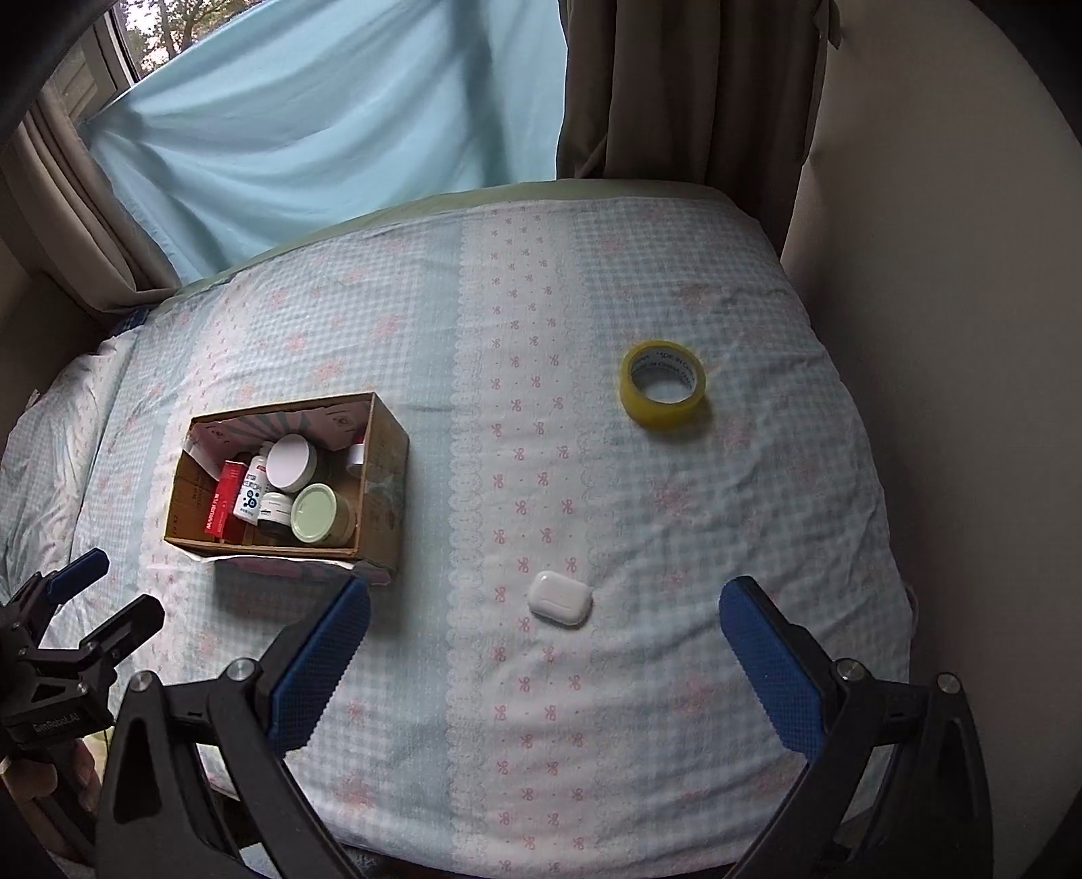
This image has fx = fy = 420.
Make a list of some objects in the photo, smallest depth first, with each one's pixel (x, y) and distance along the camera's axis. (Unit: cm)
cardboard box: [364, 447]; 36.4 cm
white round container: [274, 516]; 39.5 cm
white round container: [320, 515]; 40.0 cm
white round container: [292, 462]; 41.6 cm
white bottle: [254, 482]; 41.9 cm
red box: [228, 487]; 42.3 cm
yellow tape roll: [654, 357]; 45.9 cm

